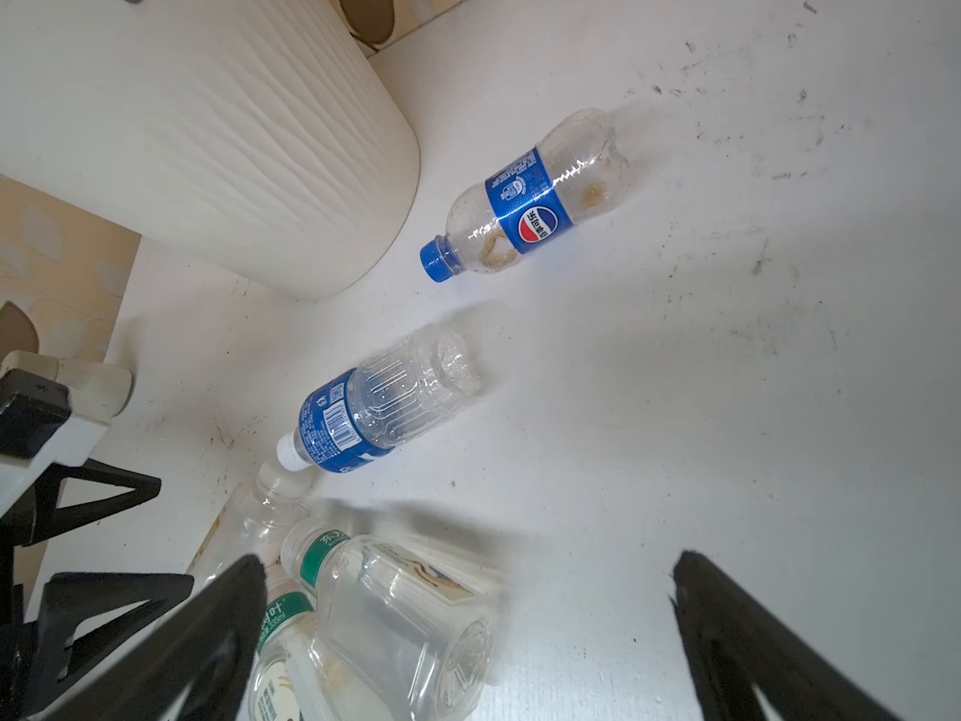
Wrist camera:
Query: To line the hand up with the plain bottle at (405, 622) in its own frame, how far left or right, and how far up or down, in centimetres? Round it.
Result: To center the plain bottle at (405, 622) on the tool axis, the gripper moves 3 centimetres to the left and 13 centimetres down.
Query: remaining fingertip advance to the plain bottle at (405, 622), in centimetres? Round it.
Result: In the pointing direction, the distance still to close between the jaws and the plain bottle at (405, 622) is 7 centimetres.
